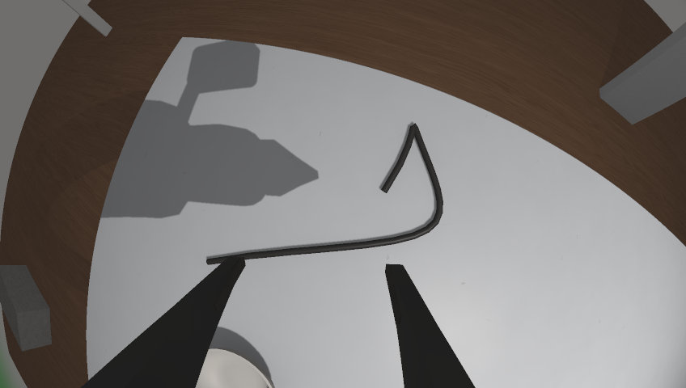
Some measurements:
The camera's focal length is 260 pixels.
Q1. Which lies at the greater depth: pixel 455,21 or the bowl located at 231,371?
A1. It's pixel 455,21.

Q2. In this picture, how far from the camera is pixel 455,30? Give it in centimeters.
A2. Maybe 113 cm.

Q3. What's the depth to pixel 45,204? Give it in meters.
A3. 1.22 m from the camera.

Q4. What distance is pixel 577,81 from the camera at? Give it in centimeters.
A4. The camera is 105 cm from pixel 577,81.

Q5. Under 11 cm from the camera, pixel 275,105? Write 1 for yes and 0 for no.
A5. 0

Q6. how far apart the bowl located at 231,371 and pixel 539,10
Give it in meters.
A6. That's roughly 2.28 m.

